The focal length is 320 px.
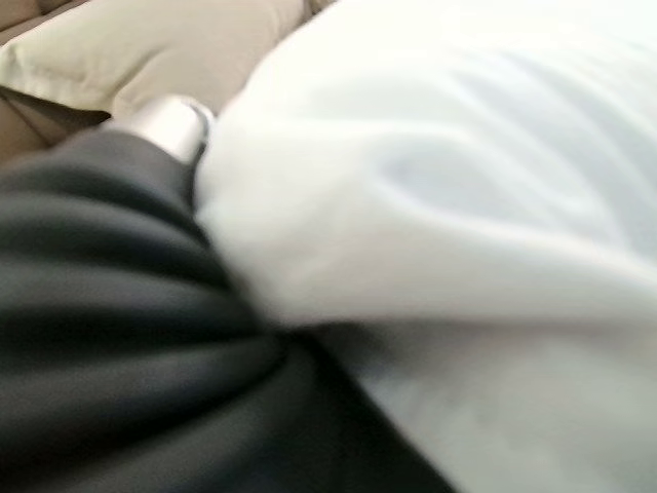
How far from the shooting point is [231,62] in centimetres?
52.6

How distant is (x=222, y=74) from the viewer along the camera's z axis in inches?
20.11

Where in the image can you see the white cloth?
(411, 185)

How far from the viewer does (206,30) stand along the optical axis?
51.3 centimetres

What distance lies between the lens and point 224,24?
1.753 feet

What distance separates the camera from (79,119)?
20.95 inches

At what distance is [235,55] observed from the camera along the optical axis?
0.533 metres

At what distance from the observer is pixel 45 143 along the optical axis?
540mm
